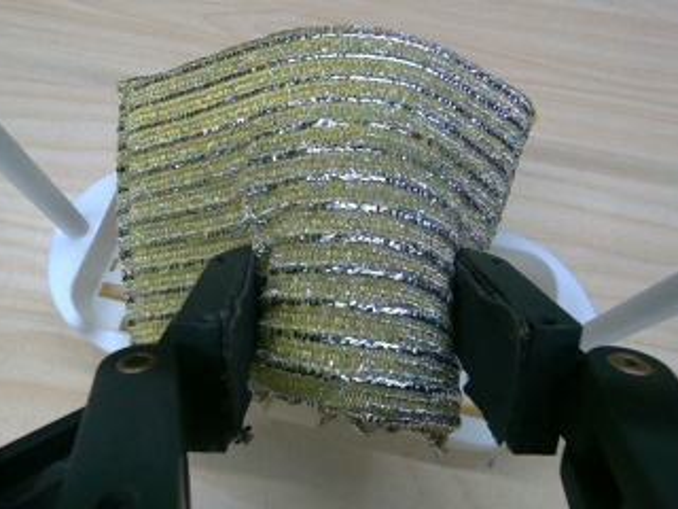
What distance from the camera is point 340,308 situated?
0.088 m

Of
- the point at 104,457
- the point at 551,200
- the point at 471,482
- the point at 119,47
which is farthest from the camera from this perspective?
the point at 119,47

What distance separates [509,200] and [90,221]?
15.6 cm

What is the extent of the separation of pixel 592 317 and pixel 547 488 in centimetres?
5.5

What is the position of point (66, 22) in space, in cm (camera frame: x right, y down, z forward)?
(-13.6, -11.6, 22.0)

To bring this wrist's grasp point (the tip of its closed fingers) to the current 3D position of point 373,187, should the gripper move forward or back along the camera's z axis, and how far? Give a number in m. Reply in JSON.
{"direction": "back", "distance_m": 0.019}

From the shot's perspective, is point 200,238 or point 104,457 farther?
point 200,238

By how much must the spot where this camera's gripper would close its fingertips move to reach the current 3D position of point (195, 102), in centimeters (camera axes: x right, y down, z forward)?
(-3.9, -4.6, 0.4)

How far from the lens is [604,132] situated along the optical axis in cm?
20.7

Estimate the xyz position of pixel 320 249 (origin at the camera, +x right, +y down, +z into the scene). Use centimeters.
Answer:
(-0.4, -0.1, 9.1)

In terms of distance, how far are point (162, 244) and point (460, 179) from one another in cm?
7.6

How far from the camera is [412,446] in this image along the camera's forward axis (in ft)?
0.481

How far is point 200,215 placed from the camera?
113 millimetres

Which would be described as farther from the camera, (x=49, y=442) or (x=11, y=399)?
(x=11, y=399)

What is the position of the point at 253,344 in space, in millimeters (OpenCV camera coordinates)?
(-17, 18, 90)

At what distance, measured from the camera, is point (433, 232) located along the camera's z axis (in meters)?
0.096

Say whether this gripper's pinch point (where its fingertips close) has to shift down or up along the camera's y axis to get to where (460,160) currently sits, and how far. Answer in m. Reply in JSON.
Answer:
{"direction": "up", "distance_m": 0.028}

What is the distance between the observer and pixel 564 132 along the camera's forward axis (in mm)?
206

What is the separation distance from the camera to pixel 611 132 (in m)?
0.208

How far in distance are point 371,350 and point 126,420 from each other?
0.150 ft

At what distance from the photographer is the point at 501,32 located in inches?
9.12

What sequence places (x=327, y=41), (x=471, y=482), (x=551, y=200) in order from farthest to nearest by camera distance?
(x=551, y=200) → (x=471, y=482) → (x=327, y=41)

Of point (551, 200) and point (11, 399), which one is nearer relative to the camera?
point (11, 399)

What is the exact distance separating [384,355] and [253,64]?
0.075 meters

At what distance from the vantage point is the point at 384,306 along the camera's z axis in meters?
0.088

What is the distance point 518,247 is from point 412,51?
7.4 cm

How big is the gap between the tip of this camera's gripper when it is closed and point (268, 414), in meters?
0.061
